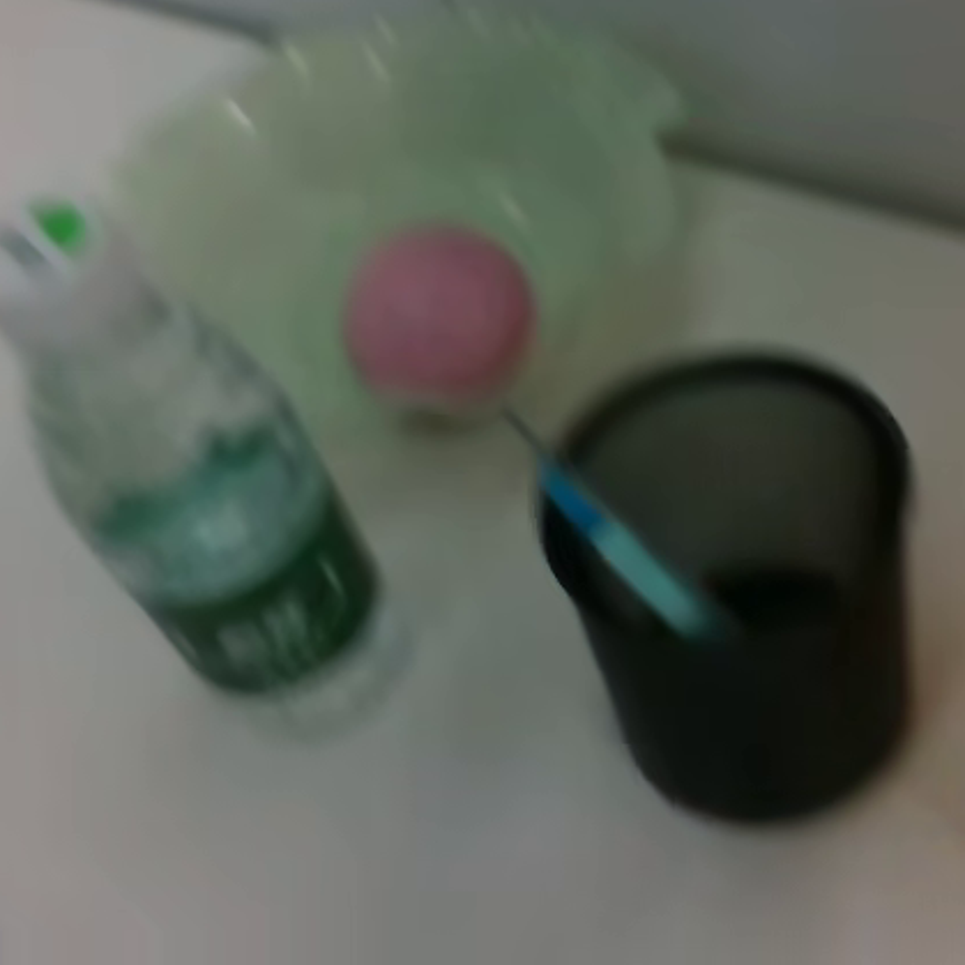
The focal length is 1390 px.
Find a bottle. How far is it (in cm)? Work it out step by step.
Location: (183, 468)
Edge pixels: (83, 534), (277, 388)
Apparent span = sqrt((277 - 83)**2 + (534 - 388)**2) = 243 px
Physical span ~ 5.6 cm
Distance = focal length * physical span / apparent span = 1390 * 5.6 / 243 = 32.0 cm
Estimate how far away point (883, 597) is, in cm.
29.4
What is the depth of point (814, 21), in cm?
46.5
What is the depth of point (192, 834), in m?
0.393
